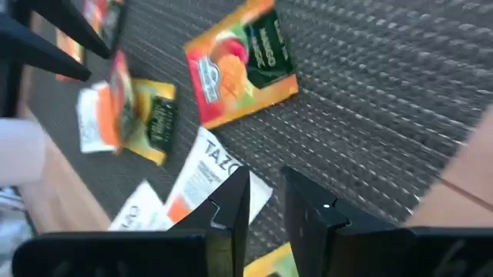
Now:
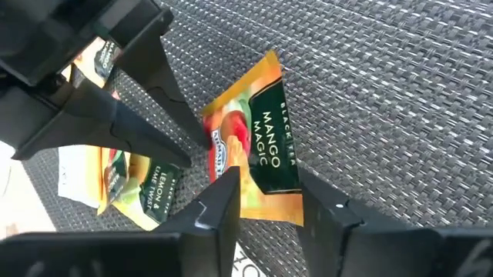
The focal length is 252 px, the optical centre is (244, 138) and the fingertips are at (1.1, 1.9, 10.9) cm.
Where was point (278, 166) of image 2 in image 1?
[273, 63]
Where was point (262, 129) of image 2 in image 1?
[258, 41]
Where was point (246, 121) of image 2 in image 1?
[241, 41]
